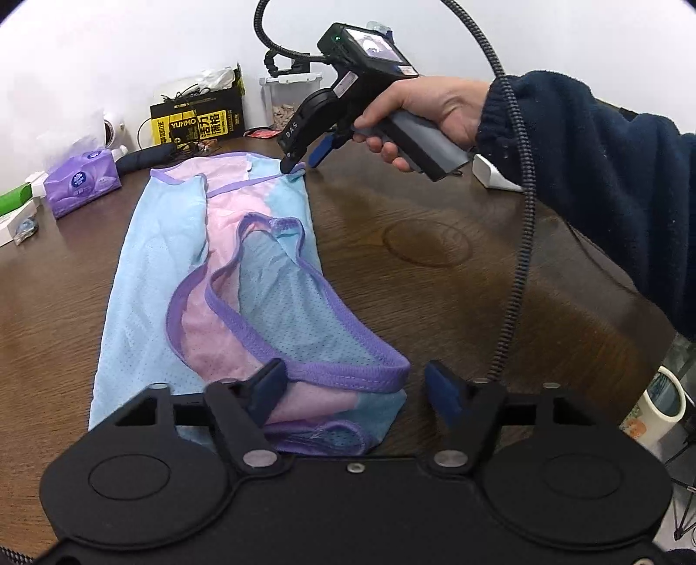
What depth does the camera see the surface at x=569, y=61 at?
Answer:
28.5 inches, roughly.
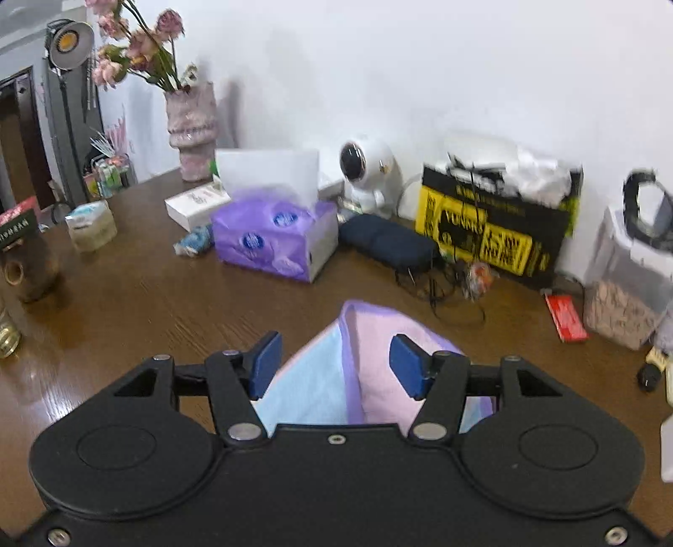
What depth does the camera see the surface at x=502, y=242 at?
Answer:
12.2 inches, roughly.
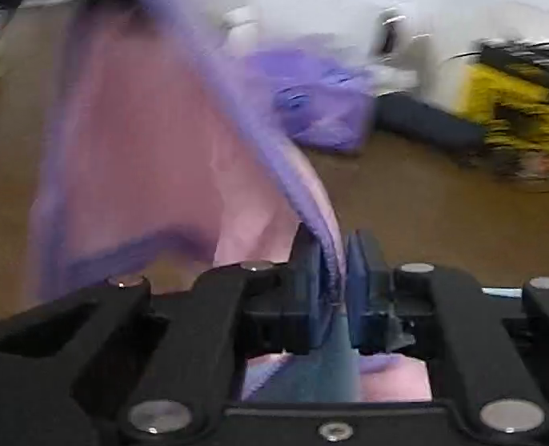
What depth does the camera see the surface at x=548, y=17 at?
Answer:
23.3 inches, roughly.
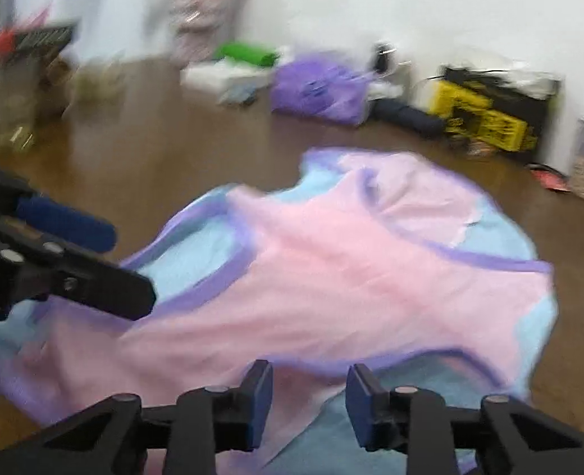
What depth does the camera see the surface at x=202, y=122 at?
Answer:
22.7 inches, roughly.
